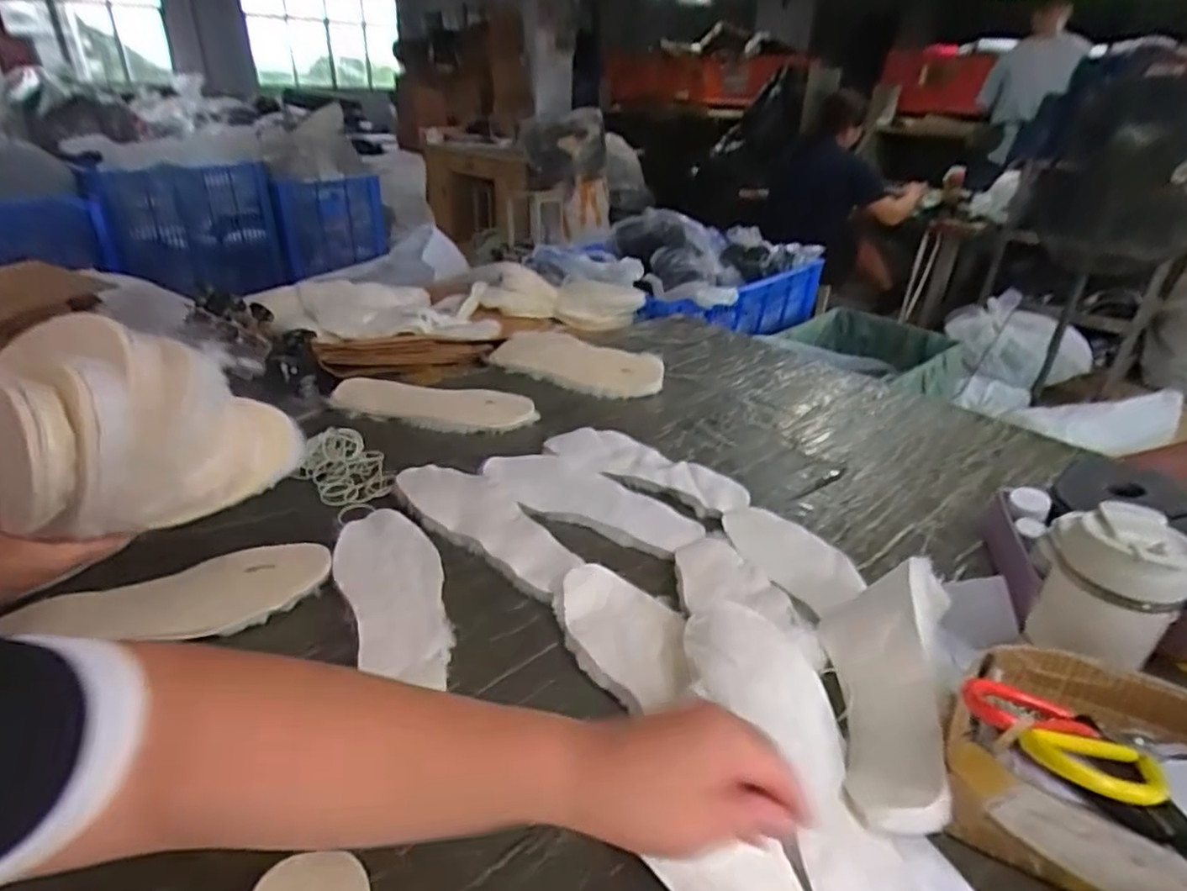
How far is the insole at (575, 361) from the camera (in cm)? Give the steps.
Endpoints: (497, 346), (662, 387)
True size ≈ 27.8 cm
Apparent size = √((662 − 497)² + (387 − 346)²) = 170 px
Focal length ≈ 650 px
Distance from the camera = focal length × true size ÷ apparent size = 650 × 27.8 ÷ 170 = 106.3 cm
